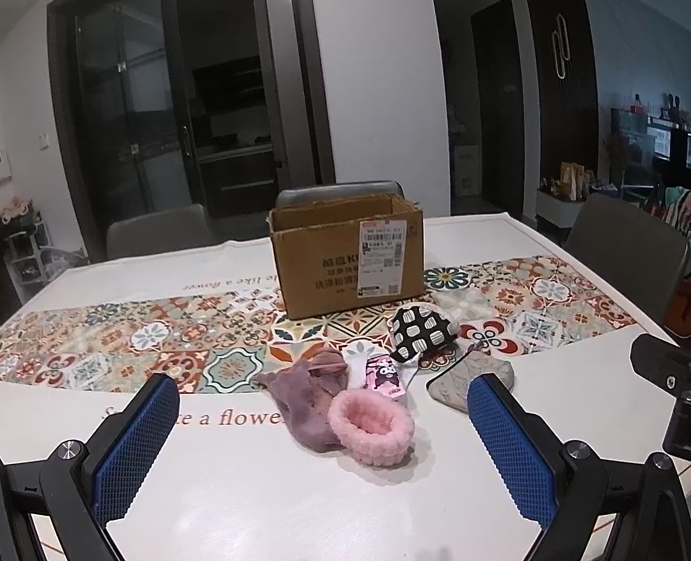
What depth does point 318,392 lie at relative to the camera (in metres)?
0.380

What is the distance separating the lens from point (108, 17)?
119.8 cm

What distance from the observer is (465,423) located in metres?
0.340

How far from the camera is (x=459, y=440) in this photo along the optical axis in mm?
322

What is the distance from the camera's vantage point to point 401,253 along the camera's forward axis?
0.536 metres

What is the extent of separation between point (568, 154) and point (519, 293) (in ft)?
8.427

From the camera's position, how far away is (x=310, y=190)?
952mm

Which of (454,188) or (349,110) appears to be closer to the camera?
(349,110)

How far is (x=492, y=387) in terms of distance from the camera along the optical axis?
0.100 meters

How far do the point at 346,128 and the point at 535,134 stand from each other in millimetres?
1784

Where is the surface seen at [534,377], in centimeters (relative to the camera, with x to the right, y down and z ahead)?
(23.8, 12.1, 38.2)

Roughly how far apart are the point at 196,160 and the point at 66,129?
86.6 centimetres

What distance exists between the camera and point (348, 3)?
1256 mm

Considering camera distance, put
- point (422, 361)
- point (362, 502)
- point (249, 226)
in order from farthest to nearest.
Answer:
point (249, 226) → point (422, 361) → point (362, 502)

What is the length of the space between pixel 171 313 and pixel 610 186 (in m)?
3.024

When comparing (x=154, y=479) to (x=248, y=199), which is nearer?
(x=154, y=479)

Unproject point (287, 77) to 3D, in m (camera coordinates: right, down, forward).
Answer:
(-0.280, -1.029, 1.551)

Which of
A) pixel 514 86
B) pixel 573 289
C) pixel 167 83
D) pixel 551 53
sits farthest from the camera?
pixel 514 86

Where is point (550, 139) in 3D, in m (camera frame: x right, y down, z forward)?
(1.640, -1.096, 2.275)

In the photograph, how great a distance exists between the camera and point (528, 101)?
230.0cm

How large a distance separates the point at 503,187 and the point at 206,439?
11.488 feet

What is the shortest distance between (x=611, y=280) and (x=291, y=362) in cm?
64.7

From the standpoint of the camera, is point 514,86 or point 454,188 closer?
point 514,86
